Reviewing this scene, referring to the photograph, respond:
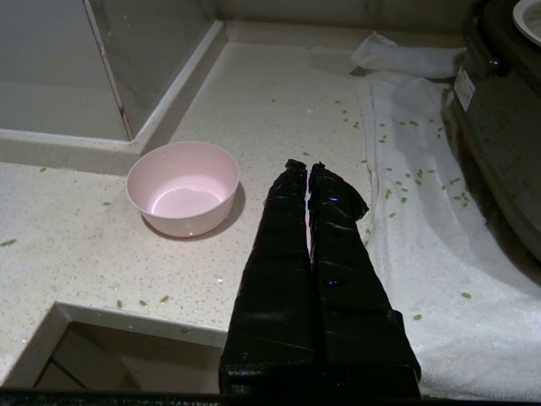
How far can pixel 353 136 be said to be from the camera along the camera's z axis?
1.722 feet

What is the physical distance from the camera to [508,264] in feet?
1.215

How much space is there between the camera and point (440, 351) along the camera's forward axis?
1.016 feet

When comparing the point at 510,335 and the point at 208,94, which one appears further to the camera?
the point at 208,94

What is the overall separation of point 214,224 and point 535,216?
0.296 meters

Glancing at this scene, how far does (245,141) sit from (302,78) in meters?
0.199

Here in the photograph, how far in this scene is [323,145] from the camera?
20.02 inches

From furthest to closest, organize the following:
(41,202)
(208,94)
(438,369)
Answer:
(208,94) > (41,202) > (438,369)

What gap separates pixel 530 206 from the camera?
32.5 centimetres

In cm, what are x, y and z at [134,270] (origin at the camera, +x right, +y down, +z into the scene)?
(-13.4, 6.6, 36.1)

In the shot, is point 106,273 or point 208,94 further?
point 208,94

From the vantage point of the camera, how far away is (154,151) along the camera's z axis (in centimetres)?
41.2

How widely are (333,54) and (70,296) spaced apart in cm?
58.5

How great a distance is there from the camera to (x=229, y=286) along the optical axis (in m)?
0.351

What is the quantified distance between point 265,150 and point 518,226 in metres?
0.297

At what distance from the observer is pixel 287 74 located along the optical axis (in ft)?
2.113

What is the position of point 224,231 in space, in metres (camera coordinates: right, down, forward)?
(-0.050, 0.030, 0.397)

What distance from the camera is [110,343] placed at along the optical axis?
1.267ft

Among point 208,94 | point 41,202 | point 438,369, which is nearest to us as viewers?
point 438,369

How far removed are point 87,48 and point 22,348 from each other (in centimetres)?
27.9

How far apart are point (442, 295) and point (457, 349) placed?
0.171 ft

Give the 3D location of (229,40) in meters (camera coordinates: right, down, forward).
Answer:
(-0.081, -0.318, 0.726)

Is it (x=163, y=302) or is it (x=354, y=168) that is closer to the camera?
(x=163, y=302)
